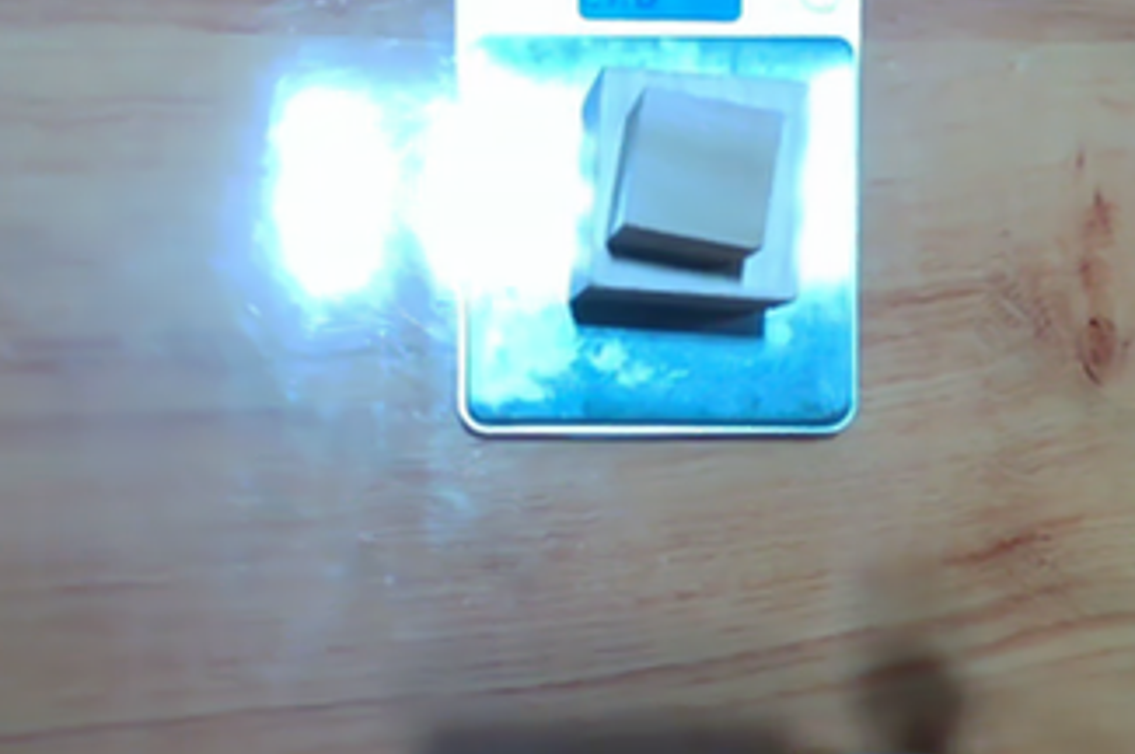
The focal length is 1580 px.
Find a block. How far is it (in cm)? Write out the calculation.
Pixel: (696, 165)
Edge pixels: (681, 262), (708, 100)
Apparent size = sqrt((708 - 681)^2 + (262 - 100)^2) = 164 px
Actual size ≈ 3.5 cm
Distance from the camera = focal length * actual size / apparent size = 1580 * 3.5 / 164 = 33.7 cm
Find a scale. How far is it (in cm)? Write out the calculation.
Pixel: (588, 19)
Edge pixels: (470, 188), (857, 192)
Apparent size = sqrt((857 - 470)^2 + (192 - 188)^2) = 387 px
Actual size ≈ 10.2 cm
Distance from the camera = focal length * actual size / apparent size = 1580 * 10.2 / 387 = 41.6 cm
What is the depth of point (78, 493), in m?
0.417
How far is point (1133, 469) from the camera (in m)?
0.431
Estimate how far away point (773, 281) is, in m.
0.360
